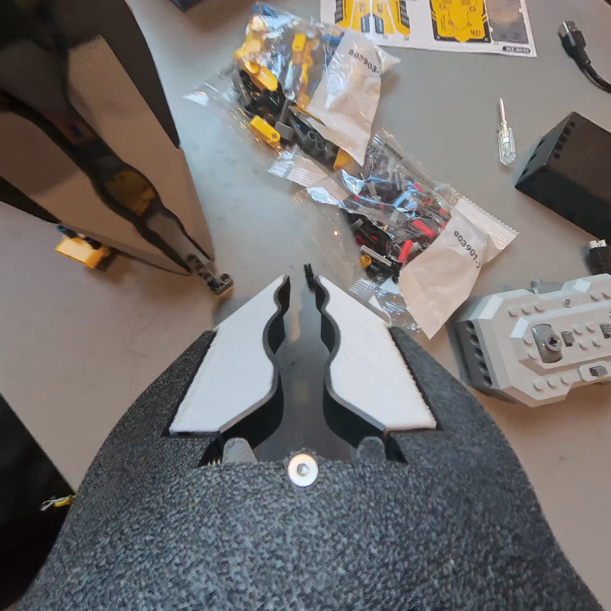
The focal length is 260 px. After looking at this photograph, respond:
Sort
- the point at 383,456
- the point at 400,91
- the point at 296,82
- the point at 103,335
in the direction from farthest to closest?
the point at 400,91 > the point at 296,82 > the point at 103,335 > the point at 383,456

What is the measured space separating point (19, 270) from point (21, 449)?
154 mm

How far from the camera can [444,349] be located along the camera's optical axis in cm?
17.2

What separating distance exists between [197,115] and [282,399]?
21.8 cm

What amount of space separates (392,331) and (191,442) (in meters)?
0.073

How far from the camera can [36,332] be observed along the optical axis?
0.157 m

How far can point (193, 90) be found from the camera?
7.79 inches

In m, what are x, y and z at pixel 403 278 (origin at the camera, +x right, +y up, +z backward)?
(0.055, 0.015, -0.143)

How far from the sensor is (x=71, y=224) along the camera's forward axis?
0.393 ft

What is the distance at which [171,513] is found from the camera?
4.6 cm

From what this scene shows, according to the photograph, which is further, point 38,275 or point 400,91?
point 400,91

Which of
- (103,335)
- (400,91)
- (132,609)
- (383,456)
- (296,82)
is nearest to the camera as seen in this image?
(132,609)

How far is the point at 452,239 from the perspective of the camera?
0.151m

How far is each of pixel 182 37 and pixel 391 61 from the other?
0.167 metres

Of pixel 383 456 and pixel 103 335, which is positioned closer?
pixel 383 456

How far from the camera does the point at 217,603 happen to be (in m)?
0.037

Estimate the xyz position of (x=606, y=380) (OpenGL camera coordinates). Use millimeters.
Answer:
(168, -42, -143)

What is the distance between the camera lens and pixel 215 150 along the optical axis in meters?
0.190

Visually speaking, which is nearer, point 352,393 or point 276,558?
point 276,558

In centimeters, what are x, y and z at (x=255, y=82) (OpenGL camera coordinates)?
(-3.6, 16.2, -18.8)

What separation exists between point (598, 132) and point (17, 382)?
0.415 metres

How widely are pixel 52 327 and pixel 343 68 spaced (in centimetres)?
25.1

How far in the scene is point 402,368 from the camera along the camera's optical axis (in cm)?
8.0
